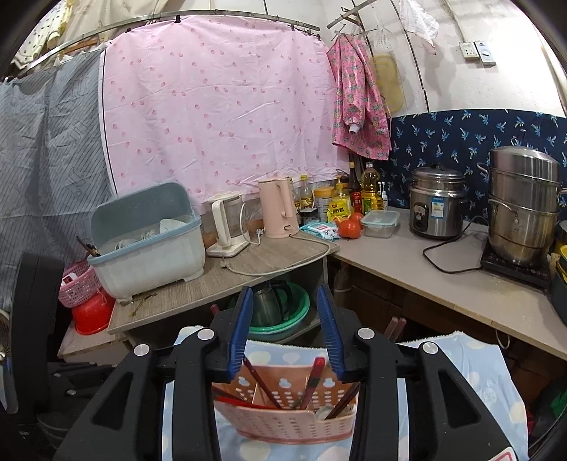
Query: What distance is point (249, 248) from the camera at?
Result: The depth is 0.860 metres.
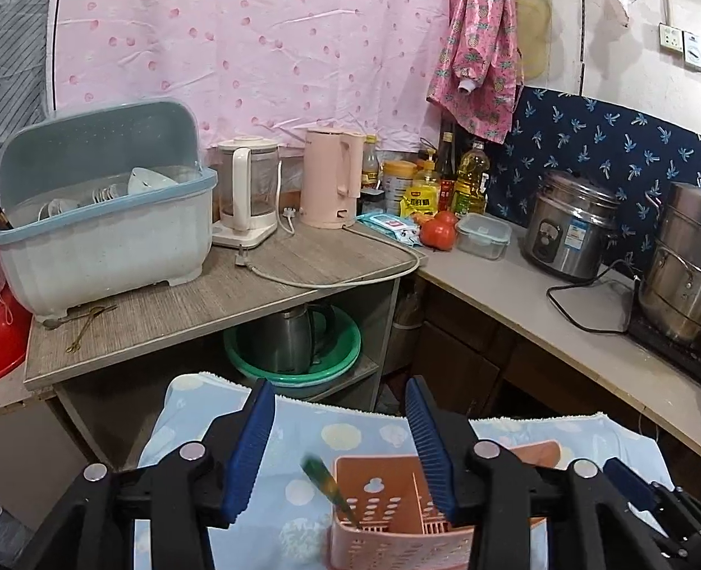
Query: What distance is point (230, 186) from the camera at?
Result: The depth is 0.654 metres.
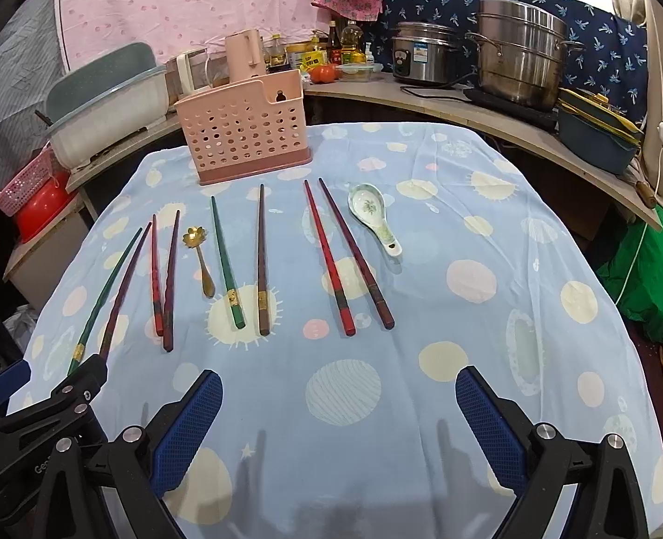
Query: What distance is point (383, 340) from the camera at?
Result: The depth is 0.196 metres.
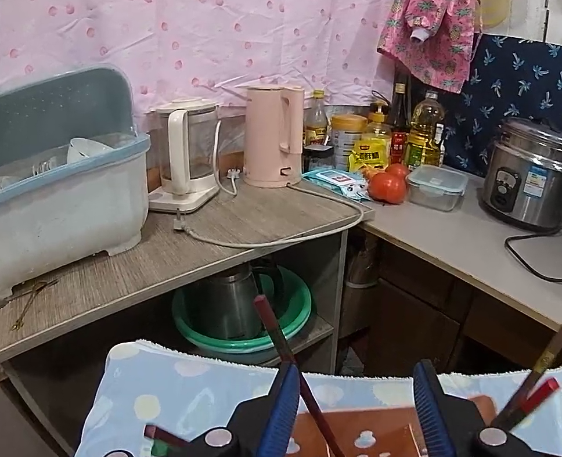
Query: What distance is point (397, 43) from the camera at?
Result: The depth is 0.944 metres.
